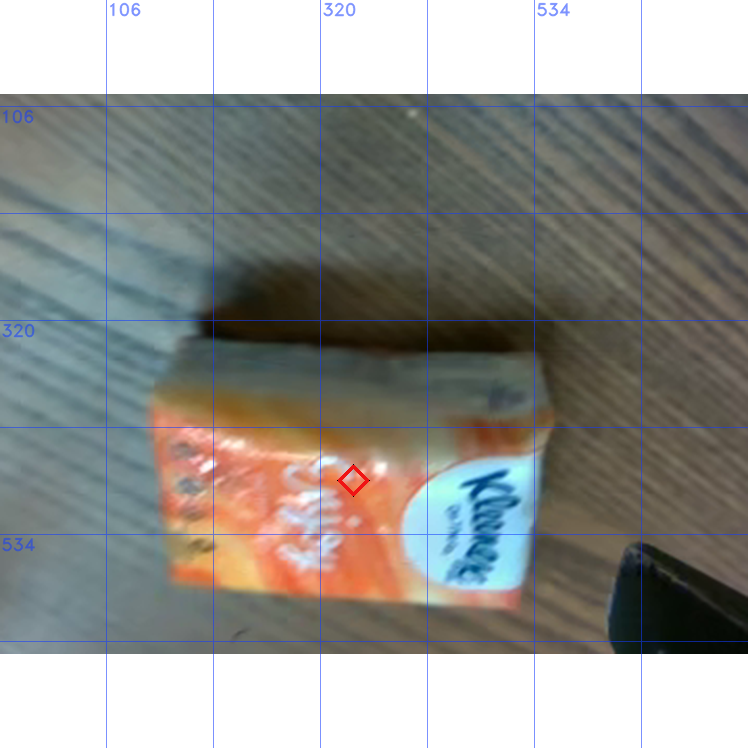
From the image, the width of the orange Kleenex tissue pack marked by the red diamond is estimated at 69 millimeters.
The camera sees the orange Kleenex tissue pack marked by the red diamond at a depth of 120 millimeters.
